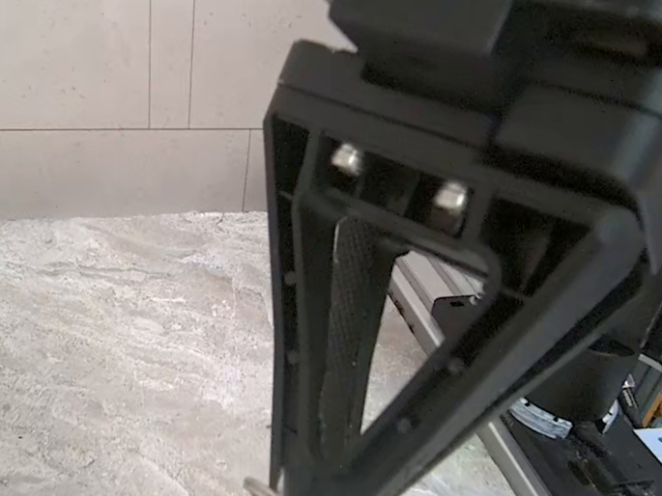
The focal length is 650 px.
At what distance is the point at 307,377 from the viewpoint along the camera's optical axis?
0.134 metres

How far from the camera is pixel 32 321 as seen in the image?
1.376ft

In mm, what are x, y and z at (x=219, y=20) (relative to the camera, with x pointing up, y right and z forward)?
(186, -104, 569)

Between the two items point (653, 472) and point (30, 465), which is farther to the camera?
point (653, 472)

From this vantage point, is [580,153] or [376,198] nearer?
[580,153]

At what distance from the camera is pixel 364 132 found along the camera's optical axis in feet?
0.378

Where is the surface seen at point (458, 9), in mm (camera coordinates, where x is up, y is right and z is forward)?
(31, 17, 96)

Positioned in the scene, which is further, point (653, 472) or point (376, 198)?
point (653, 472)

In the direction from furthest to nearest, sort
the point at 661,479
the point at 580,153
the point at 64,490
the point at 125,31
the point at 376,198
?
the point at 125,31 → the point at 661,479 → the point at 64,490 → the point at 376,198 → the point at 580,153

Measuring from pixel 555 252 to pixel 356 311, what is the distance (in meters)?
0.049

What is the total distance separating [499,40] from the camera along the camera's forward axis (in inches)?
3.70

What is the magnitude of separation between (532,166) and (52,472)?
1.037 feet

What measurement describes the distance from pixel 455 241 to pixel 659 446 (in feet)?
1.261

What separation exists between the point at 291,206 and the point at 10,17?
0.485 metres

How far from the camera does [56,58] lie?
53.2 cm

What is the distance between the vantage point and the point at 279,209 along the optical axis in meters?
0.129

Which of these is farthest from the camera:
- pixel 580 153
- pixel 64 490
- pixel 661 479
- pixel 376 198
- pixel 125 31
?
pixel 125 31

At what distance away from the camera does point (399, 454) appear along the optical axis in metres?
0.123

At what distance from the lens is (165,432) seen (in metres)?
0.366

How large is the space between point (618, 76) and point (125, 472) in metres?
0.318

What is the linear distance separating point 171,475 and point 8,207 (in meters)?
0.356

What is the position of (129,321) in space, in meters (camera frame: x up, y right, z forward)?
(-0.050, -0.146, 0.439)

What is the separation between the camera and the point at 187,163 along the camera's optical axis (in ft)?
2.044
